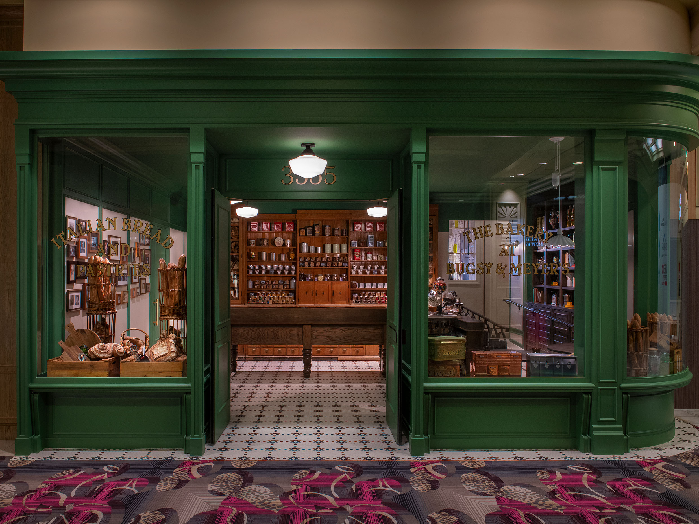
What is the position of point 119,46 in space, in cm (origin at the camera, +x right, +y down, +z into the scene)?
(-192, -180, 344)

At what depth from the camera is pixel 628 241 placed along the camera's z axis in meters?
3.59

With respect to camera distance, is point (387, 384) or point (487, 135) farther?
point (387, 384)

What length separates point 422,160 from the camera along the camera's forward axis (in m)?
3.46

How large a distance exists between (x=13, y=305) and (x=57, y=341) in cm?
63

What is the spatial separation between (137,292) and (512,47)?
12.7 feet

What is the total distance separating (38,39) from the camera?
3441 mm

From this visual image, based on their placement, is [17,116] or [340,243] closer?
[17,116]

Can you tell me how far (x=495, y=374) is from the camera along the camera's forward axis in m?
3.65

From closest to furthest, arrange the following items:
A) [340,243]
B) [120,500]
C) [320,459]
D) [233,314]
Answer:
[120,500] → [320,459] → [233,314] → [340,243]

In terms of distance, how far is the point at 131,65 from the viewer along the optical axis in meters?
3.25

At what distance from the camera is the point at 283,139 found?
12.4 ft

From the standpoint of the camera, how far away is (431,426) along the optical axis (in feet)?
11.6

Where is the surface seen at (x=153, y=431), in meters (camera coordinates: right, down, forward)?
(-1.67, 1.45, 3.52)

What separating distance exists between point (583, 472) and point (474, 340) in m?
1.25

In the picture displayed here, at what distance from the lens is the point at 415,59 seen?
3.22 m

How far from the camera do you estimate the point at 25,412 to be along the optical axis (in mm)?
3422

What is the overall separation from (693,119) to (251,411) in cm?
514

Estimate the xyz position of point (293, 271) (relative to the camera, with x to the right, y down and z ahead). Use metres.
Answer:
(-1.11, 0.18, 8.10)

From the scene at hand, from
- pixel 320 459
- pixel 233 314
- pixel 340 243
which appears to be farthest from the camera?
pixel 340 243

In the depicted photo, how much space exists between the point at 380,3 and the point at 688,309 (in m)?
4.45

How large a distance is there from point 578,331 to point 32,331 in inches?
184

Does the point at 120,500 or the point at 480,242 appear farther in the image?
the point at 480,242
